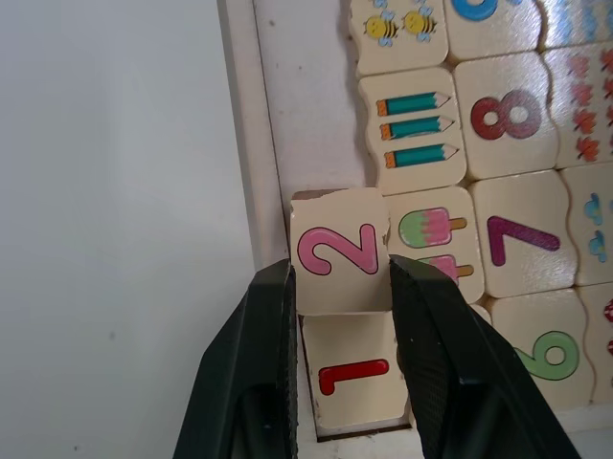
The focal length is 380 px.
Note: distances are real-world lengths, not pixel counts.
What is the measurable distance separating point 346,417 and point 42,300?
101mm

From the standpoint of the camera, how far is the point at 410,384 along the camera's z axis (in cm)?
8.6

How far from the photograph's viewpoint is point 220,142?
115mm

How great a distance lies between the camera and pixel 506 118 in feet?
0.369

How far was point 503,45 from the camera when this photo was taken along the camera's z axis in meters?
0.112

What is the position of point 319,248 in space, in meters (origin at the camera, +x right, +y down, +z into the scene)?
(0.003, 0.005, 0.098)

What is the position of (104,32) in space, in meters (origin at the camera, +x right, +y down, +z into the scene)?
(-0.063, -0.061, 0.116)

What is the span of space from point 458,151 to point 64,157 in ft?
0.396

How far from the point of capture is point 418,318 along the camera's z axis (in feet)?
0.254

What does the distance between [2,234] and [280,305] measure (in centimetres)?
10.0

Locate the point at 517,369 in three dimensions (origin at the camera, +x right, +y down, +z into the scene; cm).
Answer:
(3.4, 2.3, 6.1)

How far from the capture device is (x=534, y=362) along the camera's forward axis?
0.114 meters

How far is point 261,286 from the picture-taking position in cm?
8.0

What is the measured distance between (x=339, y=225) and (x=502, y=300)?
0.057m

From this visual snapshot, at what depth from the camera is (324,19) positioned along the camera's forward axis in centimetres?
11.4

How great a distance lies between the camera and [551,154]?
113 mm

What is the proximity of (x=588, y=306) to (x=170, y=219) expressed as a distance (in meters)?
0.131

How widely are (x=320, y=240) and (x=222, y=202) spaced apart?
0.036 m
